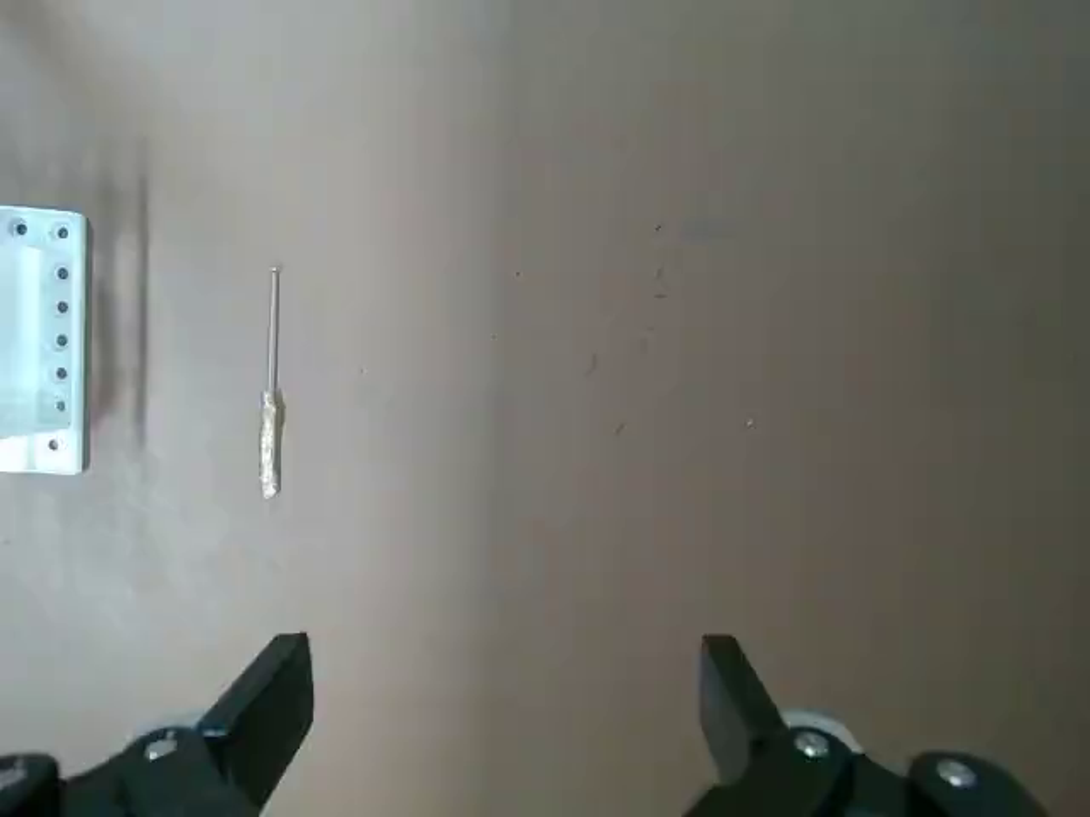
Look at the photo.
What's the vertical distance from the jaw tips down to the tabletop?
Approximately 16 inches.
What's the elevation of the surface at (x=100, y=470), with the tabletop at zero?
Approximately 0 inches.
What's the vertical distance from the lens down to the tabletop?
Approximately 22 inches.
